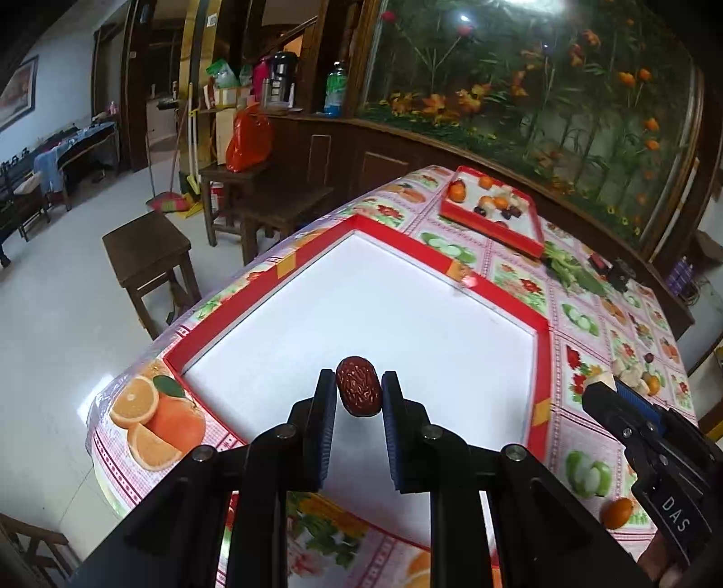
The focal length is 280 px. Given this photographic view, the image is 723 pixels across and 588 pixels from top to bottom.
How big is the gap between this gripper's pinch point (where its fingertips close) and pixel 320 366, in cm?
8.0

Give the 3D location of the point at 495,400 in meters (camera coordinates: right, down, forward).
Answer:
(0.119, 0.082, 0.211)

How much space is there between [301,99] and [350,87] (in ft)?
1.066

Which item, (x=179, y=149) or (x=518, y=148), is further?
(x=179, y=149)

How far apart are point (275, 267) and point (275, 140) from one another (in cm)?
135.6

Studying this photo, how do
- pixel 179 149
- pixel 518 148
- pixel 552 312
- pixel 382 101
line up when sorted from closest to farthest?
pixel 552 312, pixel 518 148, pixel 382 101, pixel 179 149

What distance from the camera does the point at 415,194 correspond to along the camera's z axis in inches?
19.07

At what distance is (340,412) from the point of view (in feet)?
0.598

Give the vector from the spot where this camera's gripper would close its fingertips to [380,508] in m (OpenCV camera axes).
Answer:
(0.014, 0.090, 0.009)

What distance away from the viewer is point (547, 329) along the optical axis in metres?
0.257

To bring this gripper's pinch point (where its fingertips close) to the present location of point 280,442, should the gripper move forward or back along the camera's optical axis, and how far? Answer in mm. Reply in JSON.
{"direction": "back", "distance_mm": 57}

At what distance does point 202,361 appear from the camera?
0.605 ft

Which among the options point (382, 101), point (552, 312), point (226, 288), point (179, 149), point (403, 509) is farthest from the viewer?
point (179, 149)

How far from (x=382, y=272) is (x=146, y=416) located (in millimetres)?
260

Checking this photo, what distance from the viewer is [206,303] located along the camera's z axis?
23.0 cm

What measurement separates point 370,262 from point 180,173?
2208 millimetres

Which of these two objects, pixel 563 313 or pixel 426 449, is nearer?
pixel 426 449

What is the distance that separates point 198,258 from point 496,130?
171.7 cm

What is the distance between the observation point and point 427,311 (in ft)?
0.886

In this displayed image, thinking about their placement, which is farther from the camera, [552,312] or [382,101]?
[382,101]

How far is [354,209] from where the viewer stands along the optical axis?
38.9 centimetres

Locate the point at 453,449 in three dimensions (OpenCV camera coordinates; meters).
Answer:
(0.028, 0.042, 0.070)

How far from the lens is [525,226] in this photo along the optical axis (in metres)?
0.504

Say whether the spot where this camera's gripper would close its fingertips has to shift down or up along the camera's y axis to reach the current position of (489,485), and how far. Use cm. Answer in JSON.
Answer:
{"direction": "down", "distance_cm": 1.8}

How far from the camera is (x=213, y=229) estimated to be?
1430mm

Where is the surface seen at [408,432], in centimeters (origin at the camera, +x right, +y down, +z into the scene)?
(1.6, 4.0, 8.1)

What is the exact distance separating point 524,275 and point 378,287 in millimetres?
257
